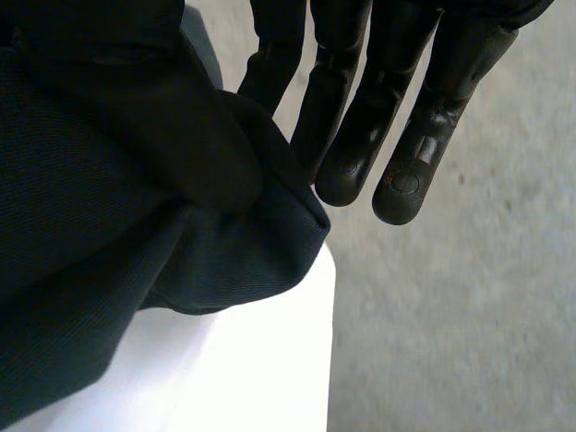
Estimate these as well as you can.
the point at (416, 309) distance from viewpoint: 22.7in
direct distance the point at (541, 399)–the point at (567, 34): 21.7in
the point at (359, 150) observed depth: 5.1in
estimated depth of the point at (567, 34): 16.4in
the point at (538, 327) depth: 21.8in
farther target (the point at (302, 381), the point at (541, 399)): The point at (541, 399)
